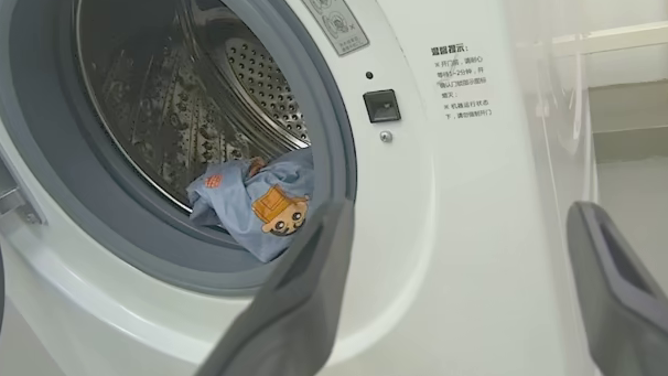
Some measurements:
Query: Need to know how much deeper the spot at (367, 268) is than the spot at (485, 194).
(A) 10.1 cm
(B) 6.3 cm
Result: A
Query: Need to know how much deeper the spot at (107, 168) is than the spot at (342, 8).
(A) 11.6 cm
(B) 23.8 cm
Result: B
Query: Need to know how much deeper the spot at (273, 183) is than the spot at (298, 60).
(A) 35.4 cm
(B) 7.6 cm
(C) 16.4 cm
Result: C
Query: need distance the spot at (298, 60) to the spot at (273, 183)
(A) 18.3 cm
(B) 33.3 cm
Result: A
